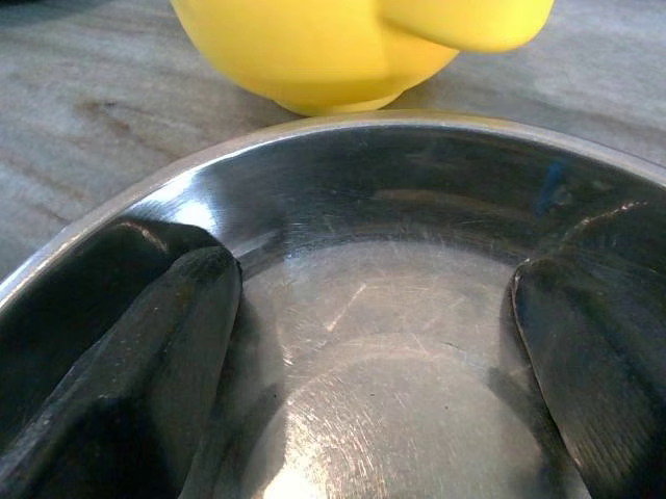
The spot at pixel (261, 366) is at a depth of 95 mm.
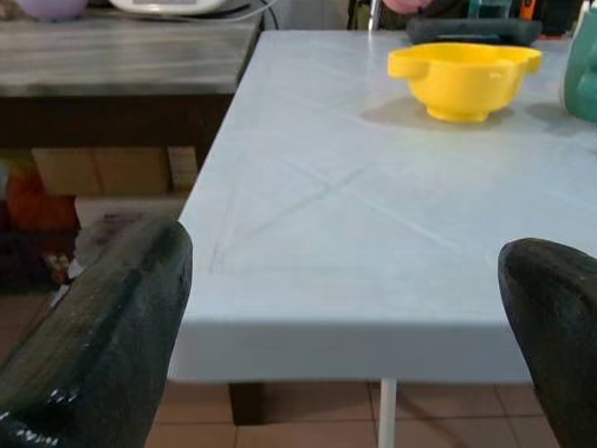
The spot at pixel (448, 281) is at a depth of 238 mm.
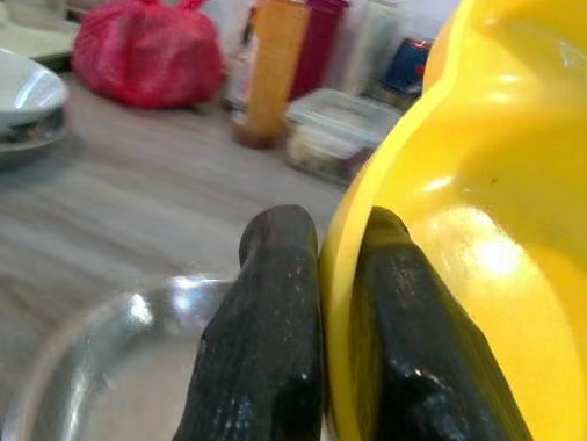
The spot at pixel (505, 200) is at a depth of 148 mm.
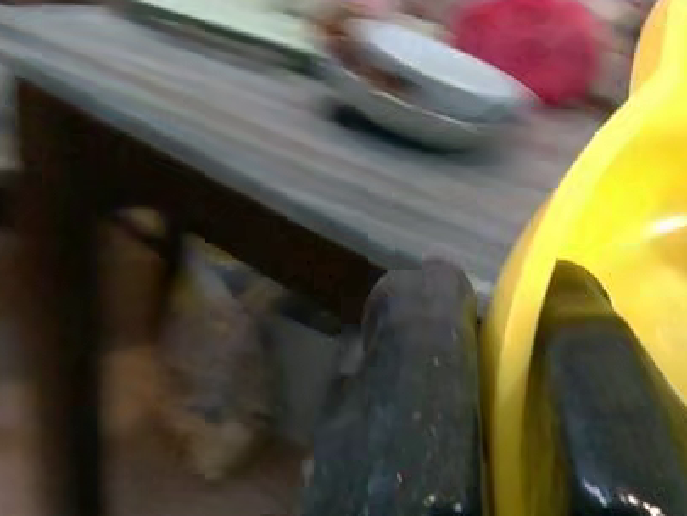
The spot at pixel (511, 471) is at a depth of 66 mm.
